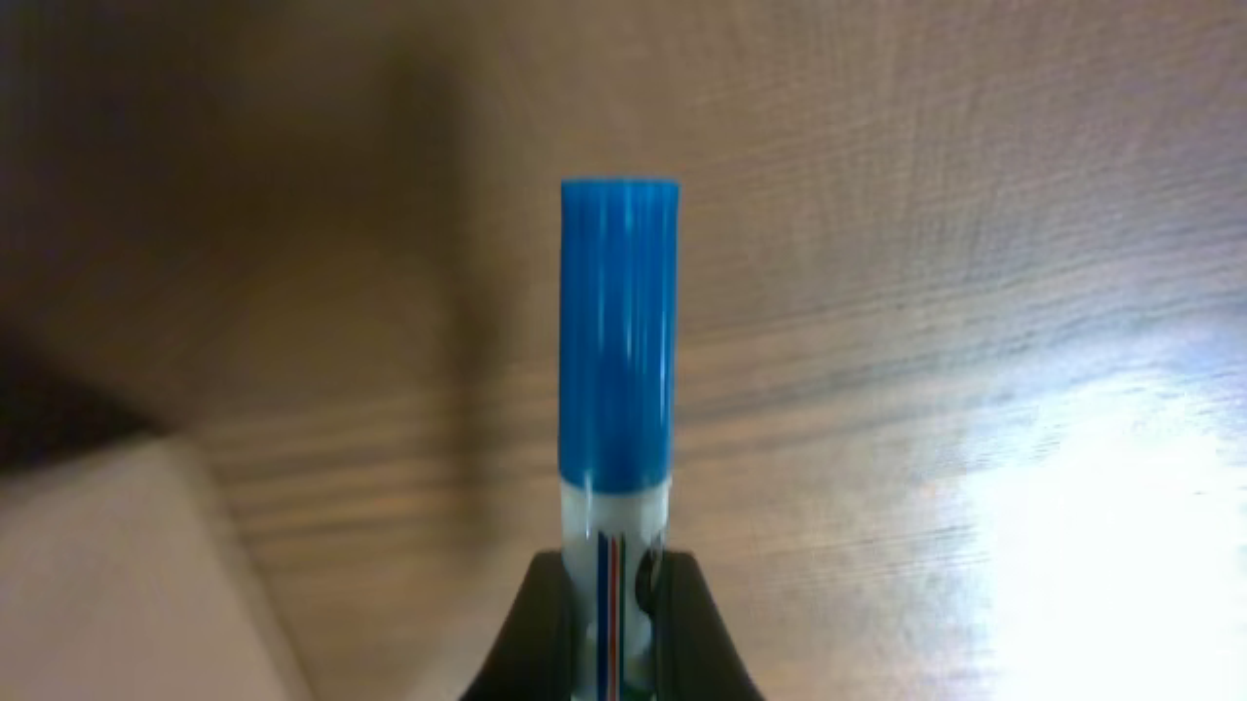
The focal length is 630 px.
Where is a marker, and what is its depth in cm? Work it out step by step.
Pixel: (616, 298)
Opposite edges: (560, 439), (671, 440)
Apparent span = √((671 − 560)² + (440 − 439)²) = 111 px
True span ≈ 1.4 cm
Depth = focal length × true span / apparent span = 630 × 1.4 / 111 = 7.9 cm
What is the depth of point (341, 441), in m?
0.174
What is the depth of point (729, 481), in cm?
15.9
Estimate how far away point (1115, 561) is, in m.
0.149
